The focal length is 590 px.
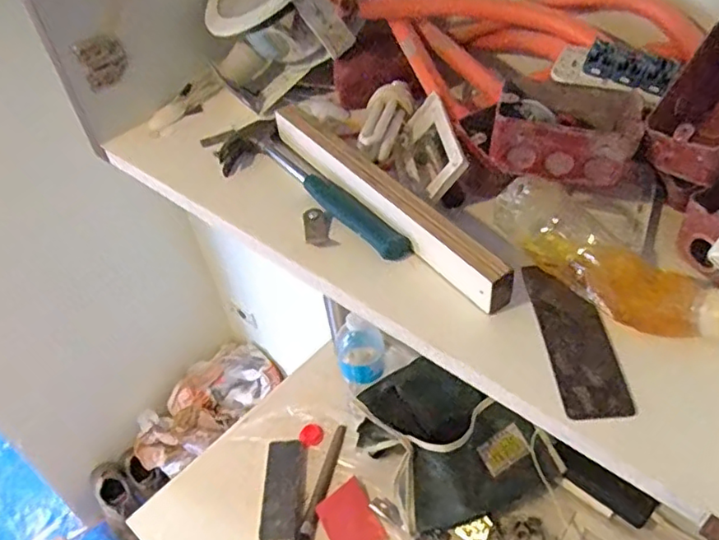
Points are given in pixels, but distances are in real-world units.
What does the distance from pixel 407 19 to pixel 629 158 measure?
0.289 meters

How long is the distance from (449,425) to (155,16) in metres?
0.714

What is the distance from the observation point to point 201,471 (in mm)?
1020

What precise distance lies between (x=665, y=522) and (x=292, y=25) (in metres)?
0.874

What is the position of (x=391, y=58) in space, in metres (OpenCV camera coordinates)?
(0.033, -0.219, 0.617)

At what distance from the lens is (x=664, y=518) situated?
2.953 ft

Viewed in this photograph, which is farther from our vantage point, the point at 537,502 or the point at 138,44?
the point at 537,502

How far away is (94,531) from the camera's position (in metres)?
1.884

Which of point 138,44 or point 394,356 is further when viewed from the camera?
point 394,356

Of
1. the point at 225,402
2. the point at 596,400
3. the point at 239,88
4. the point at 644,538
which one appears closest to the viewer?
the point at 596,400

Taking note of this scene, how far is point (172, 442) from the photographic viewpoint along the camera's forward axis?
182.2 centimetres

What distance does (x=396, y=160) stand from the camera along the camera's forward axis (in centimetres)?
57.4

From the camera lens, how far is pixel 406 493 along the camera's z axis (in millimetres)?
890

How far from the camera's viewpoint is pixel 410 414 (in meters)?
0.924

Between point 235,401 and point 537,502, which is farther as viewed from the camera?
point 235,401

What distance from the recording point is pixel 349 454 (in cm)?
103.0

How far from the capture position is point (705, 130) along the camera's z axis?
443 millimetres

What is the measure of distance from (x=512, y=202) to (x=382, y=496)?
67.7 centimetres

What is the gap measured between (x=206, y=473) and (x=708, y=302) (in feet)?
2.853

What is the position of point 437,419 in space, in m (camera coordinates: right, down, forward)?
(0.120, 0.230, 0.914)

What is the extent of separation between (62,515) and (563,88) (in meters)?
2.118

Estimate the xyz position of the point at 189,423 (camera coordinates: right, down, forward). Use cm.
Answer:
(-52.7, 47.6, 184.0)

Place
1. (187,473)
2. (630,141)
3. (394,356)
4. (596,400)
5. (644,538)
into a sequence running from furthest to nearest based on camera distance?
(394,356)
(187,473)
(644,538)
(630,141)
(596,400)
